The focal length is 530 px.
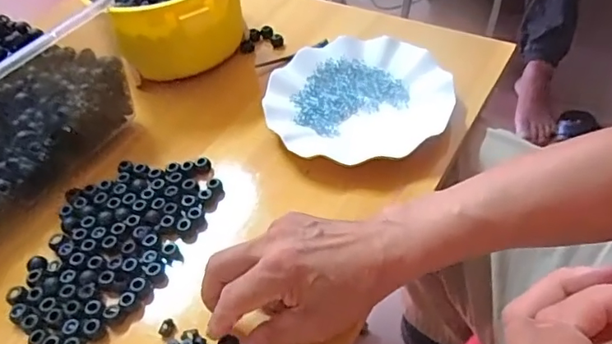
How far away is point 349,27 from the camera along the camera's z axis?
687mm

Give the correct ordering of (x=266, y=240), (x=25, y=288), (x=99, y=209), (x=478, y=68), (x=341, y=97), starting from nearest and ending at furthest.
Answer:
(x=266, y=240)
(x=25, y=288)
(x=99, y=209)
(x=341, y=97)
(x=478, y=68)

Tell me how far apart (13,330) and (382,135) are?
1.138 ft

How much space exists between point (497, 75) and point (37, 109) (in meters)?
0.500

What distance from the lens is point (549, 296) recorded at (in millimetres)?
231

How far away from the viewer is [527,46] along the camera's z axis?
121.4cm

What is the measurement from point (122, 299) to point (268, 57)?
0.345 meters

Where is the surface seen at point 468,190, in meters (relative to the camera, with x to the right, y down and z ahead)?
(0.116, 0.013, 0.368)

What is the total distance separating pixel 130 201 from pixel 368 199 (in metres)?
0.212

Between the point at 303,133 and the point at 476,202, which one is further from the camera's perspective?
the point at 303,133

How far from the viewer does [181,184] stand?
0.484m

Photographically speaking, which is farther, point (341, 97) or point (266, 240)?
point (341, 97)

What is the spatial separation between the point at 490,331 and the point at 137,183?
1.183ft

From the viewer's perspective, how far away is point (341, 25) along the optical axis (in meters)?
0.689

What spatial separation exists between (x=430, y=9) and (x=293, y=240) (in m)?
1.554

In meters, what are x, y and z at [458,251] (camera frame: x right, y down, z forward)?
(0.106, 0.055, 0.359)

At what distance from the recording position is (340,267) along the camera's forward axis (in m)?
0.340

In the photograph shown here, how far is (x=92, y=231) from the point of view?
457 mm

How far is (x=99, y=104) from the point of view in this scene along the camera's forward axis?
501 millimetres

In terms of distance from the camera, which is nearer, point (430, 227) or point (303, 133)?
point (430, 227)

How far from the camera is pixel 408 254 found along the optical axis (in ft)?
1.154

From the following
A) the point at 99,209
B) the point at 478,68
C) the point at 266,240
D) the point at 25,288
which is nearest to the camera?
the point at 266,240

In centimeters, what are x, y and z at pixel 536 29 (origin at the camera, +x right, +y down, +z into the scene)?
(53.1, -32.9, 118.9)
